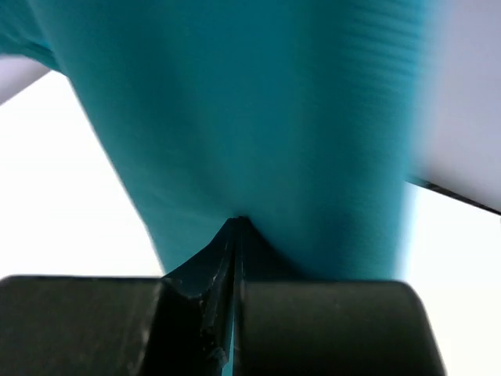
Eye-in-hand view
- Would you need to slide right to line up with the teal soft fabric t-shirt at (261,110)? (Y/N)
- Y.
